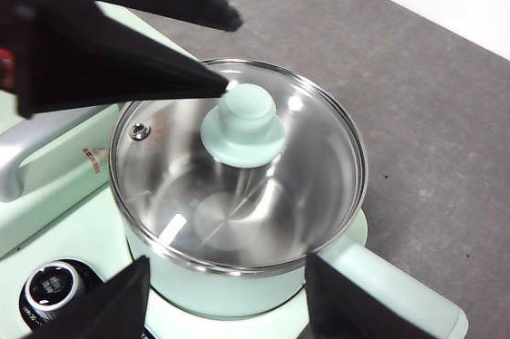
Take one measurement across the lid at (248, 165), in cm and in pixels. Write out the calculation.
Physical size ≈ 15.4 cm
Opposite edges: (133, 228), (346, 113)
Apparent size = sqrt((346 - 133)^2 + (228 - 113)^2) = 242 px
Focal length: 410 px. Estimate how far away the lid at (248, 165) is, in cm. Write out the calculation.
Distance = focal length * physical size / apparent size = 410 * 15.4 / 242 = 26.1 cm
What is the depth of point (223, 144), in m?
0.23
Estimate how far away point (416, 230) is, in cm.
39.5
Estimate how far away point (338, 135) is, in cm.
26.4
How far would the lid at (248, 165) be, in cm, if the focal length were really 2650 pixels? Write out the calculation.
Distance = focal length * physical size / apparent size = 2650 * 15.4 / 242 = 168.6 cm
